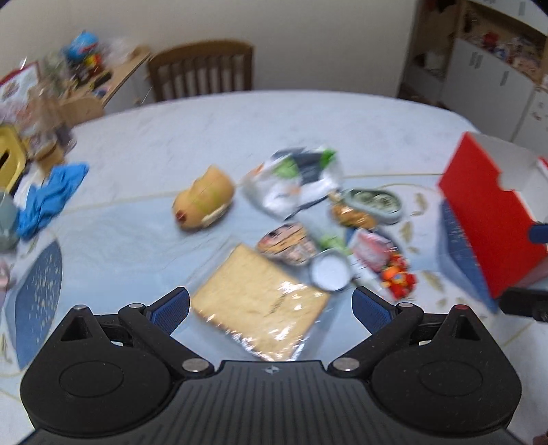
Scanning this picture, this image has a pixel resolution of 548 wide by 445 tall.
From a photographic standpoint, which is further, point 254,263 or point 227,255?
point 227,255

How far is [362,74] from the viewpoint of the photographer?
1.102m

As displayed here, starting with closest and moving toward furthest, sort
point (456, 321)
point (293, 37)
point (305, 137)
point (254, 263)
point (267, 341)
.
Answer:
point (456, 321)
point (267, 341)
point (254, 263)
point (305, 137)
point (293, 37)

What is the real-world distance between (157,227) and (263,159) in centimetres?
17.8

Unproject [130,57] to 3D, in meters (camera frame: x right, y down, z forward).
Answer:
(-0.579, -0.699, 0.758)

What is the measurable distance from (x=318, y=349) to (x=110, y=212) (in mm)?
307

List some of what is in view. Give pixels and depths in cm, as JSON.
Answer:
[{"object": "red box", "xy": [486, 219], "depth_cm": 24.2}, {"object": "wrapped bread slice", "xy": [257, 301], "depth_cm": 21.2}]

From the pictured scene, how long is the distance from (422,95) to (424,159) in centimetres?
275.8

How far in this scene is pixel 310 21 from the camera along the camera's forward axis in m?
0.860

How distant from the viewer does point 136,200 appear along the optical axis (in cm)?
31.6

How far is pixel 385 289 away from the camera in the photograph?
232 millimetres

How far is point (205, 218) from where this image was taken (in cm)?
26.8

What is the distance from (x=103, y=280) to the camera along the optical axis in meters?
0.241

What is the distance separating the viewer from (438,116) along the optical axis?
0.513 meters

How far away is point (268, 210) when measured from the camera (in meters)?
0.294

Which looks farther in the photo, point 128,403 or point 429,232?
point 429,232

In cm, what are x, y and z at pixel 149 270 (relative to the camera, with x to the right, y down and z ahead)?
(-13.1, 4.6, 25.3)

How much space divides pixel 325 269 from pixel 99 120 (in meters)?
0.607
